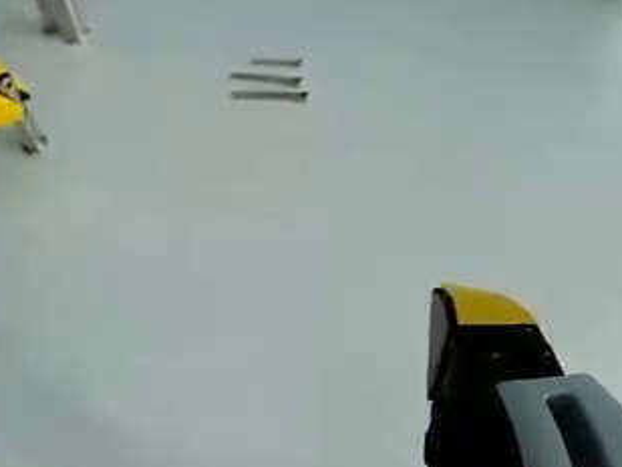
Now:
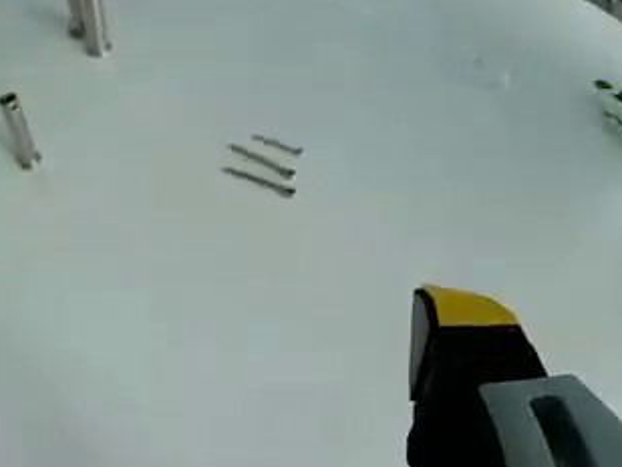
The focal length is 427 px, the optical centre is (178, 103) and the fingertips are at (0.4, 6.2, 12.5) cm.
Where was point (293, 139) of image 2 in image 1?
[290, 53]
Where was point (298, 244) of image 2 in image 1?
[318, 148]
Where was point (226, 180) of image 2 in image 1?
[236, 103]
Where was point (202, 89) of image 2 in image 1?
[187, 38]
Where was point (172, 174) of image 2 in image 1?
[181, 114]
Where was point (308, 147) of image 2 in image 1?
[306, 57]
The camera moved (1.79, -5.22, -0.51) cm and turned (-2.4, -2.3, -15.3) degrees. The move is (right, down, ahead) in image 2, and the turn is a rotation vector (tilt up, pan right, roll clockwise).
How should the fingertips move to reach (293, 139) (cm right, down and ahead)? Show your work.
Same point in image 1: (290, 53)
Lens distortion: small
Corrected for the turn = (290, 53) rotated by (2.4, 2.3, 15.3) degrees = (321, 69)
Parallax in y = 69 - 139 = -70 px
Pixels from centre = 69 - 103 = -34 px
Depth = (focal length * move down - pixels from centre * move ahead) / parallax = (427 * (-5.22) - (-34) * (-0.51)) / (-70) = (-2228.94 - 17.34) / (-70) = -2246.28 / (-70) = 32.1 cm
Right of the camera: about 8.9 cm
Down from the camera: about 2.8 cm
Offset = (right, down, depth) - fingertips = (8.9, 2.8, 32.1) - (0.4, 6.2, 12.5) = (8.5, -3.4, 19.6) cm
Would the fingertips close on that exact spot? no
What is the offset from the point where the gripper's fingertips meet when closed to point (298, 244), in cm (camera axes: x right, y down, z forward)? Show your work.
Same point in image 1: (318, 148)
Lens distortion: too large to triangulate
Depth by eye: about 25.3 cm
Right of the camera: about 7.7 cm
Down from the camera: about 9.0 cm
Offset = (right, down, depth) - fingertips = (7.7, 9.0, 25.3) - (0.4, 6.2, 12.5) = (7.3, 2.8, 12.8) cm
Would the fingertips close on that exact spot? no
